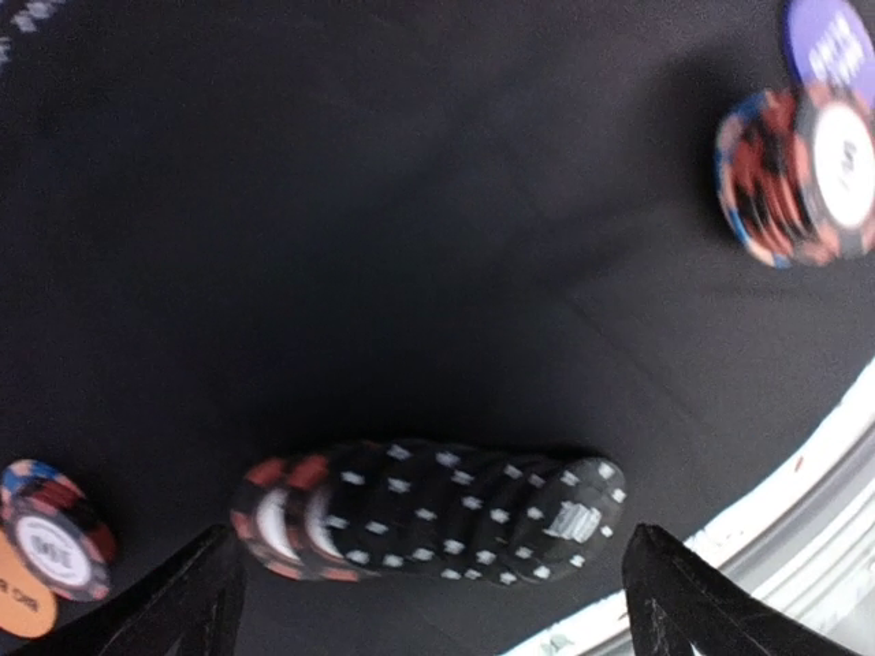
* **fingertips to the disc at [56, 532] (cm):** 10.4 left, 0.4 down and 0.6 back
